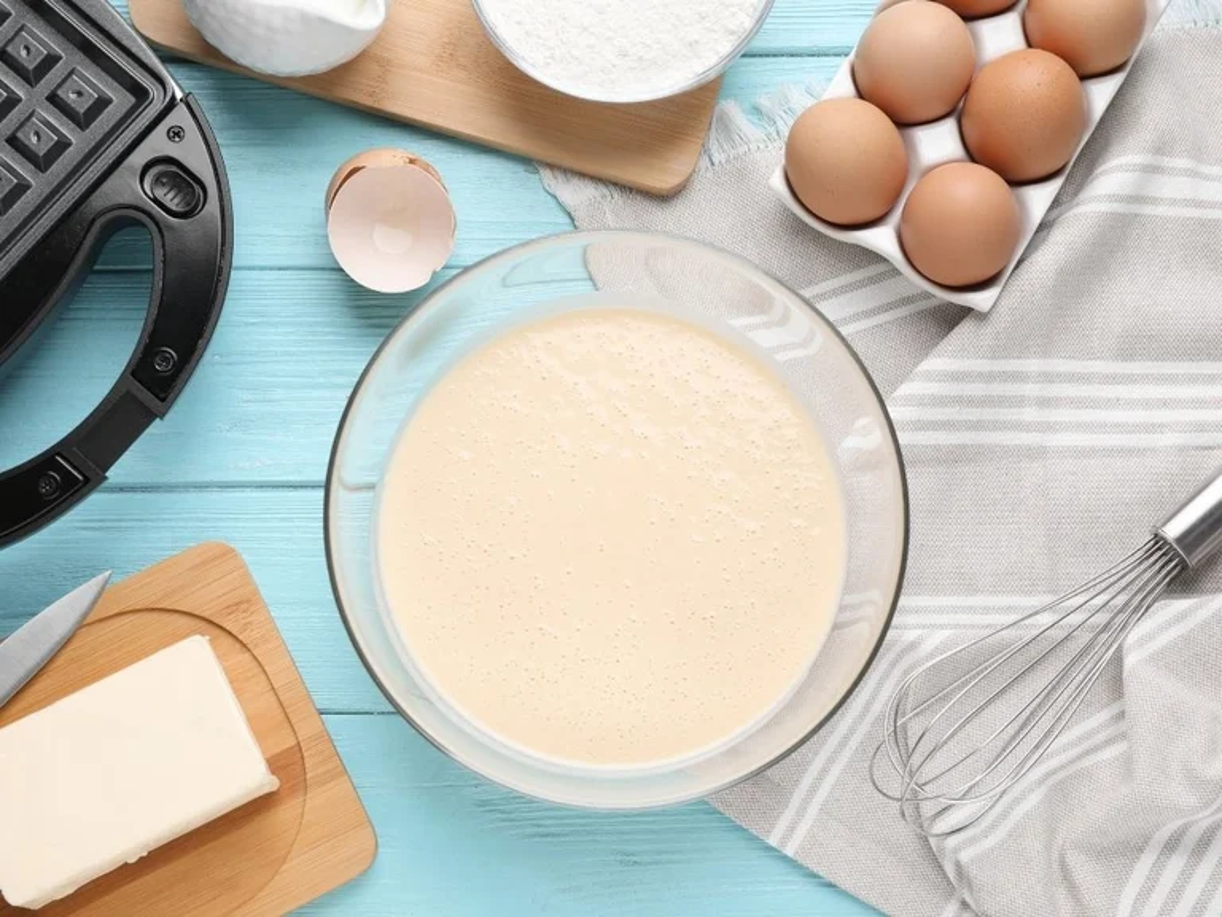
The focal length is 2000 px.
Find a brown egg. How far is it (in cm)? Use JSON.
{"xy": [1025, 115], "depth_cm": 71.3}
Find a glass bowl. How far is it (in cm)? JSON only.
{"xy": [669, 295], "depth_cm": 74.8}
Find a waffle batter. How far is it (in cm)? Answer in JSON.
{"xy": [611, 538], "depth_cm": 70.6}
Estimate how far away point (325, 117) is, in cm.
76.5
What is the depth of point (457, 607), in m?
0.717
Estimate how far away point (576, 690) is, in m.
0.713
